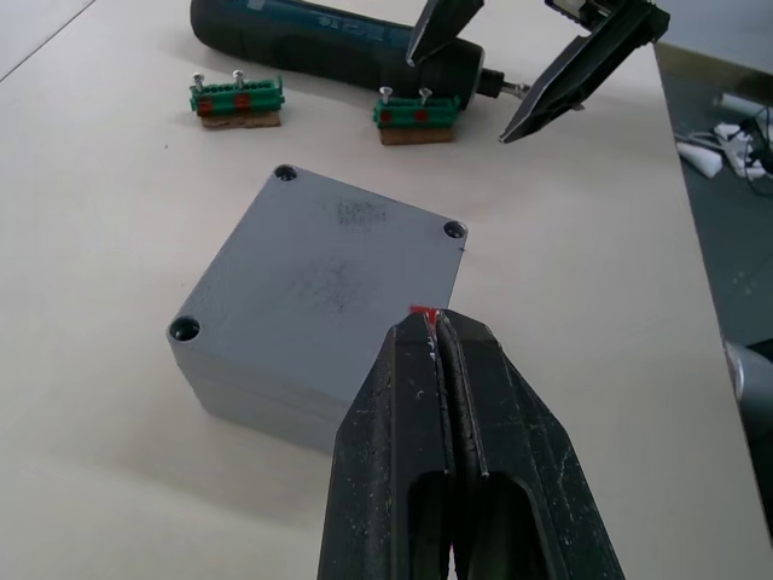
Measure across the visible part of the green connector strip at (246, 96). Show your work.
Actual size ≈ 4.4 cm
Opposite edges: (191, 103), (281, 93)
Size in the image = √((281 - 191)² + (103 - 93)²) = 91 px
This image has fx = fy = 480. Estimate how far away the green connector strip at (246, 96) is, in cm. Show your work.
Depth = focal length · actual size / size in the image = 480 · 4.4 / 91 = 23.2 cm
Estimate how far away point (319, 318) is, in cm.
12.8
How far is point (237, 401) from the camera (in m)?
0.139
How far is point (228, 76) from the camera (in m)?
0.264
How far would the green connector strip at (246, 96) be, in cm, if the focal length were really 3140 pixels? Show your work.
Depth = focal length · actual size / size in the image = 3140 · 4.4 / 91 = 151.8 cm
